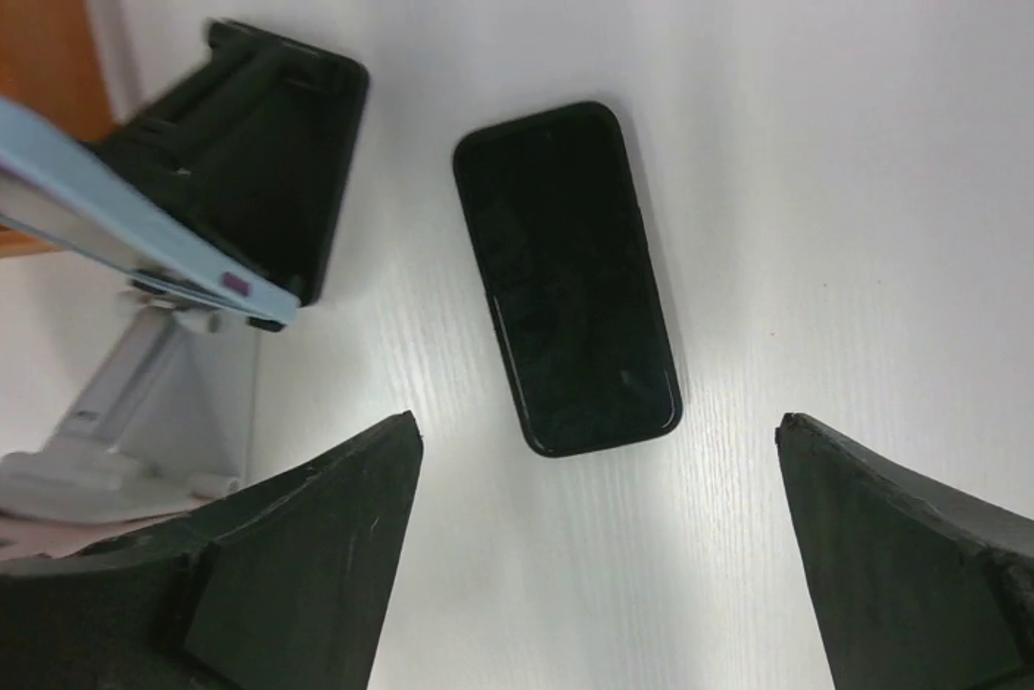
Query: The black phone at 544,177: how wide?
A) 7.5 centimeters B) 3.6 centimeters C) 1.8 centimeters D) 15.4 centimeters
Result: A) 7.5 centimeters
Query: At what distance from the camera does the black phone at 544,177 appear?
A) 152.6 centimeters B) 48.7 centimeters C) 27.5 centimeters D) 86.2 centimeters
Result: C) 27.5 centimeters
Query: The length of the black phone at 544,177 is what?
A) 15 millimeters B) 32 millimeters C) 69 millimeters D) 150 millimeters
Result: D) 150 millimeters
